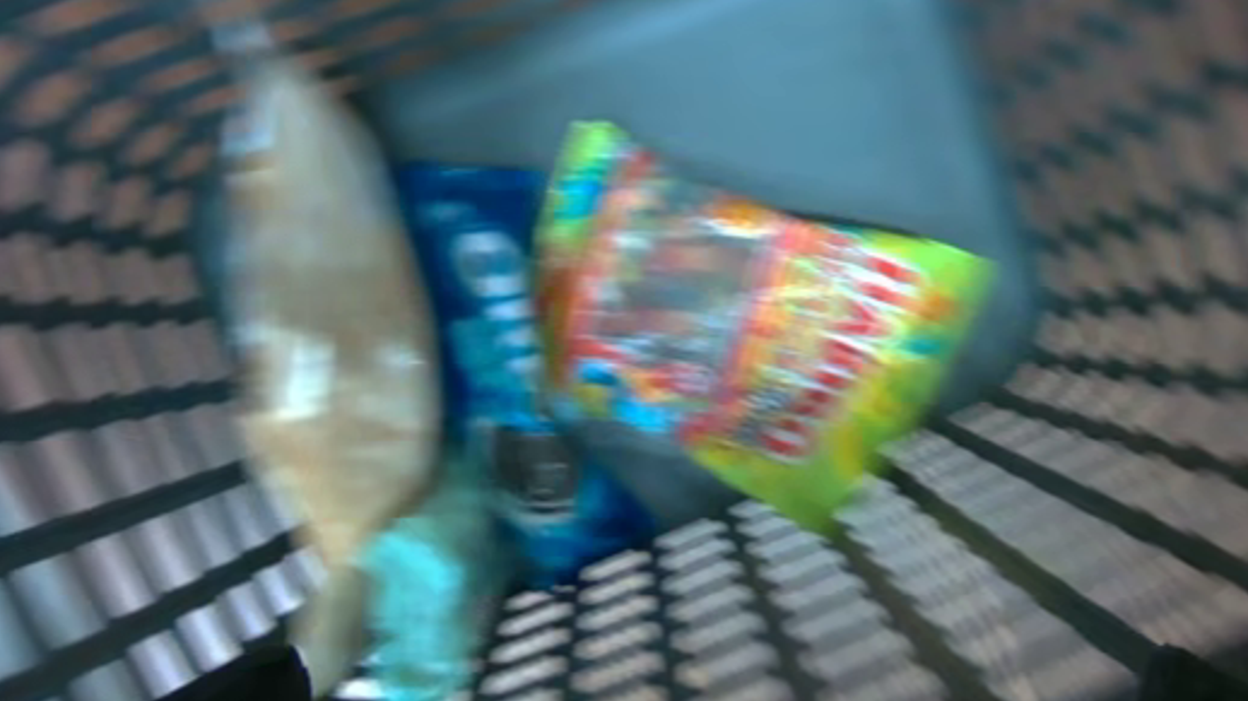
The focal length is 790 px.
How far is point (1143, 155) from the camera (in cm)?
28.0
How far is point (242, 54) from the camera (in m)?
0.280
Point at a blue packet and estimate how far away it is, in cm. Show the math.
Position in the image: (572, 519)
Endpoints: (451, 169), (577, 571)
Size in pixels = sqrt((577 - 451)^2 + (571 - 169)^2) = 421 px
Actual size: about 18.1 cm
Distance from the camera = focal length * actual size / size in pixels = 790 * 18.1 / 421 = 34.0 cm
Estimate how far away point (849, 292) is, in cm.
33.8
